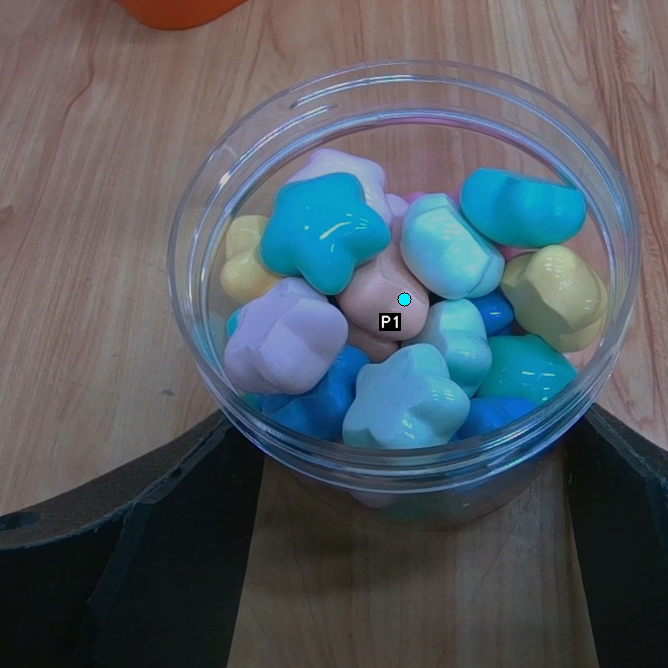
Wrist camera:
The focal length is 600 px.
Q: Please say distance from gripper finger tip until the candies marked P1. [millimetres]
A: 42 mm in a straight line.
